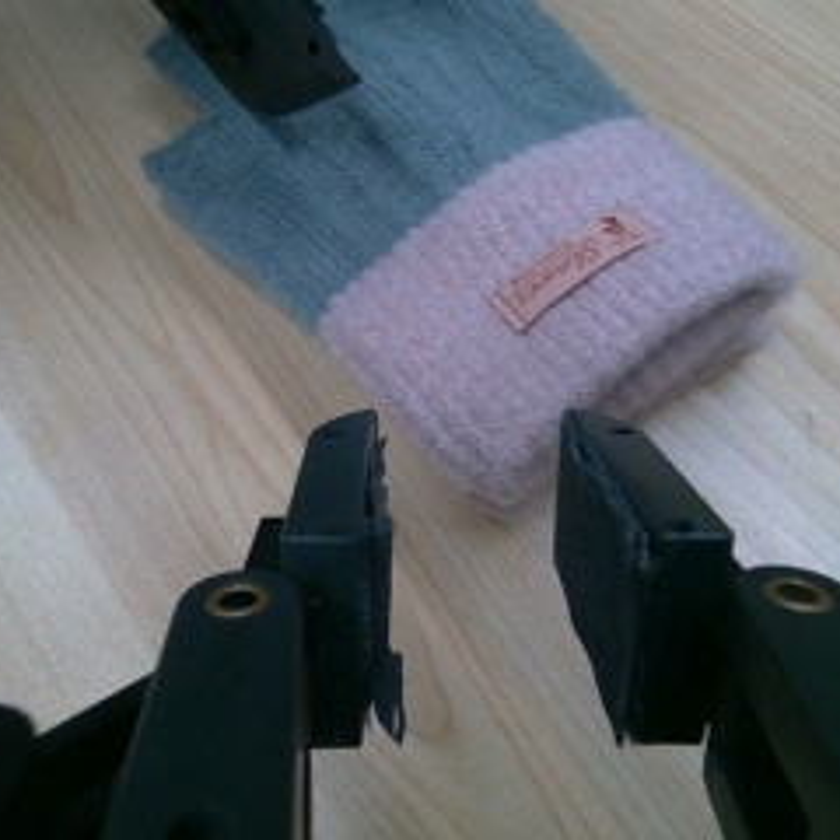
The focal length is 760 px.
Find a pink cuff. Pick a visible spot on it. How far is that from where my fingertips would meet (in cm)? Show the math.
Where the fingertips would meet: at (464, 478), depth ≈ 11.2 cm
Pink cuff: at (481, 379), depth ≈ 13.1 cm
Forward = object depth - fingertip depth = 13.1 - 11.2 = 1.9 cm
Right of the fingertips ≈ 0.4 cm
Down from the fingertips ≈ -1.6 cm
Straight-line distance = sqrt(forward^2 + right^2 + down^2) = sqrt(1.9^2 + 0.4^2 + (-1.6)^2) = 2.5 cm
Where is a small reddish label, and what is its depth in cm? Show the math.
Pixel: (614, 236)
Edge pixels: (504, 314), (639, 220)
Apparent size = sqrt((639 - 504)^2 + (314 - 220)^2) = 165 px
Actual size ≈ 3.1 cm
Depth = focal length * actual size / apparent size = 760 * 3.1 / 165 = 14.3 cm
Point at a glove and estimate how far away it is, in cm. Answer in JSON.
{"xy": [523, 264], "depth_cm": 13.8}
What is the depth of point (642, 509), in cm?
7.6
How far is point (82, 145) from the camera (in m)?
0.201
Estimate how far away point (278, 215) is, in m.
0.169
